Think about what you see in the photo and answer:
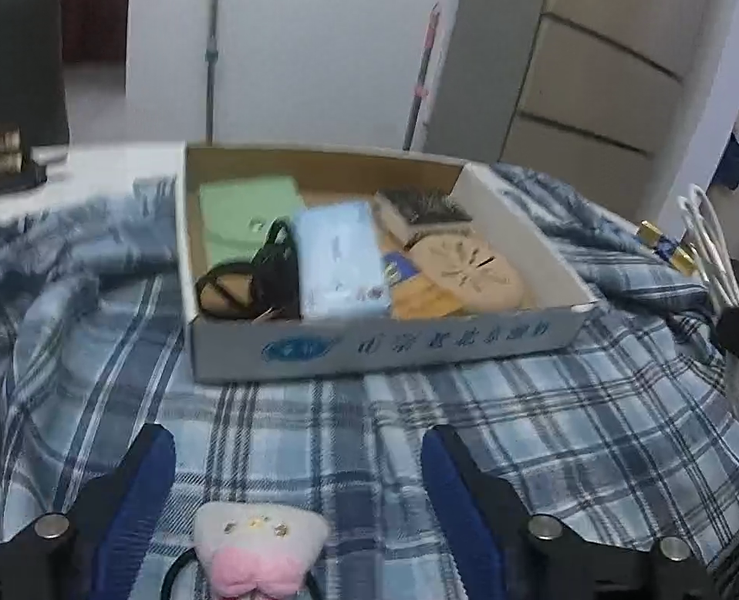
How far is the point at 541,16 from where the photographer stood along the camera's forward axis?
876mm

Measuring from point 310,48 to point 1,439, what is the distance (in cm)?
135.4

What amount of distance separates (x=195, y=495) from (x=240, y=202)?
20.7 centimetres

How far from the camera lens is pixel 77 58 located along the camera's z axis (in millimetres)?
2953

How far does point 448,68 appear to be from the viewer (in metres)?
1.326

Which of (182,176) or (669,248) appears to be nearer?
(182,176)

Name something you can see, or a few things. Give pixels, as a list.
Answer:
- plush hair tie (256,568)

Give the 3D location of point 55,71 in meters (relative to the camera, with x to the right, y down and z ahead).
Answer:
(-0.661, -0.512, 0.778)

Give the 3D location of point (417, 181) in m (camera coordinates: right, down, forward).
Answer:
(0.042, -0.099, 0.392)

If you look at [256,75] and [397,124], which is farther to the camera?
[397,124]

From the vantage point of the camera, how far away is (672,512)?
0.210 m

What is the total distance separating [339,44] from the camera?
1.248 metres

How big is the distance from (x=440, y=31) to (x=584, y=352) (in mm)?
1309

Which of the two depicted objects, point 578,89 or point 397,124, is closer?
point 578,89

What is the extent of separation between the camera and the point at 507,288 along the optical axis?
0.302 m

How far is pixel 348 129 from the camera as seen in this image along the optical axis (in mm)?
1434

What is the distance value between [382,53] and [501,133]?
47.8cm

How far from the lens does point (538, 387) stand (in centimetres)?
26.5
